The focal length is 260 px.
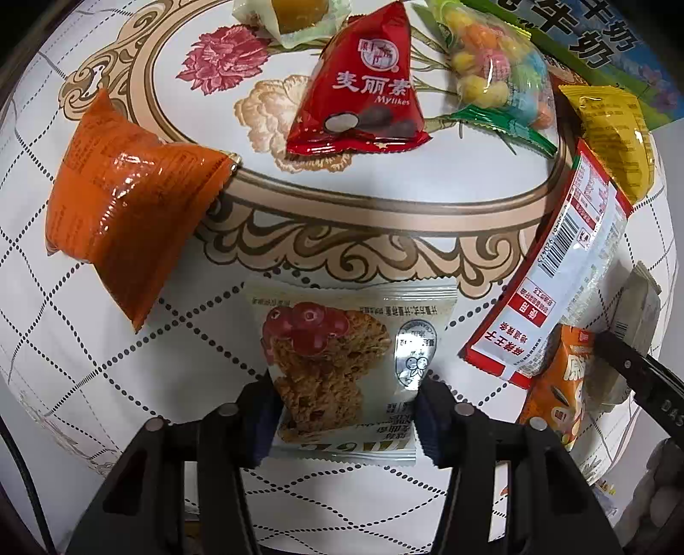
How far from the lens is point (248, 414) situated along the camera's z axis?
0.253ft

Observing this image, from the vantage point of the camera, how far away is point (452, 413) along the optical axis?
76 millimetres

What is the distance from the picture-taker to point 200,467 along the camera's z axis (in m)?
0.048

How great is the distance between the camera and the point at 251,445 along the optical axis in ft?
0.213

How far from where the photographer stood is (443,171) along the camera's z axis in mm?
112

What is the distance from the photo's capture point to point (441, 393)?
90 mm

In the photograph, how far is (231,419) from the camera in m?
0.071

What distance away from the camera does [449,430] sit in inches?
2.79

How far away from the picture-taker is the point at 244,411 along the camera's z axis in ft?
0.257

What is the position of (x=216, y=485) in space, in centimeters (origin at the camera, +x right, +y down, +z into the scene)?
(-3.1, 4.8, 4.3)
